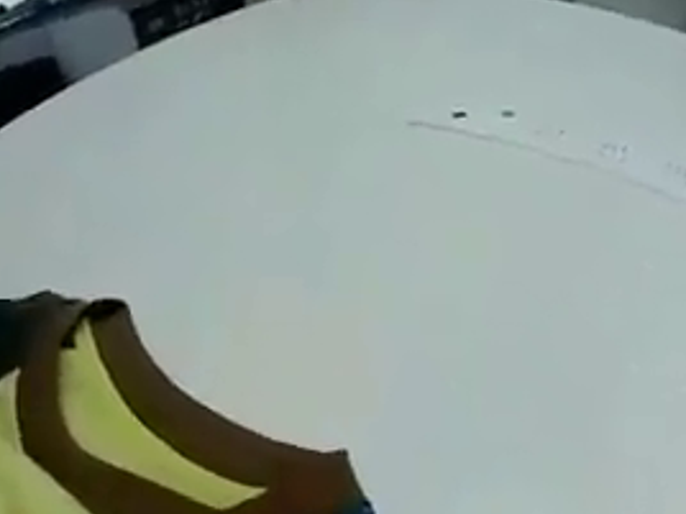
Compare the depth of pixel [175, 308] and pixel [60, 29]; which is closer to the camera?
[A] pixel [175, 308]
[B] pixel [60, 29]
[A]
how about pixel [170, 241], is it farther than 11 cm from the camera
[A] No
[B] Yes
[B]
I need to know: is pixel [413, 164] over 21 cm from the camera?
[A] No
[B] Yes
[B]
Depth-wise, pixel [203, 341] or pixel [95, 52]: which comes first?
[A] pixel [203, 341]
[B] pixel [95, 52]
[A]
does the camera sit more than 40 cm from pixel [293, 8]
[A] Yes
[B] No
[A]
